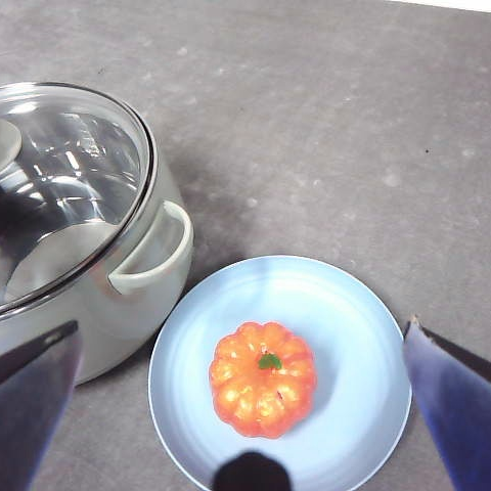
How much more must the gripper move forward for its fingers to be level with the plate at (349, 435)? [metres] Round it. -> 0.15 metres
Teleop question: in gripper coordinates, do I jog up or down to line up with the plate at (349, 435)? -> down
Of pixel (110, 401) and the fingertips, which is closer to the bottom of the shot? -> pixel (110, 401)
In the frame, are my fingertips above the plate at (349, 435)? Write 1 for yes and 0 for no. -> 1
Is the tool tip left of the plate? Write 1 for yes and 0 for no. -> 1
